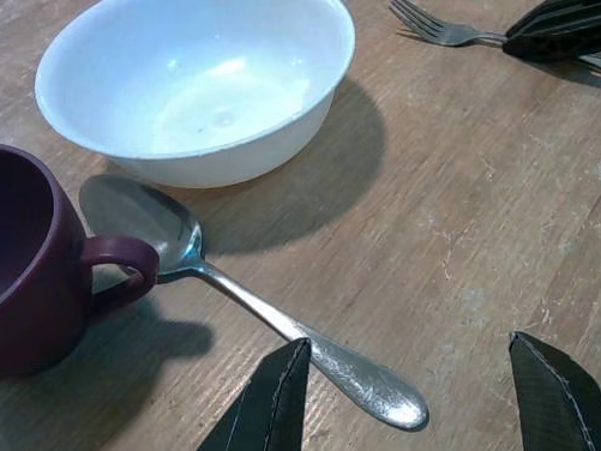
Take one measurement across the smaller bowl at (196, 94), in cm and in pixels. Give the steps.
True size ≈ 13.7 cm
Opposite edges: (36, 94), (332, 94)
Apparent size = 332 - 36 = 296 px
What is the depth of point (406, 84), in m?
0.295
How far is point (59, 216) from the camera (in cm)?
16.7
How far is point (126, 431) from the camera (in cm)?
19.0
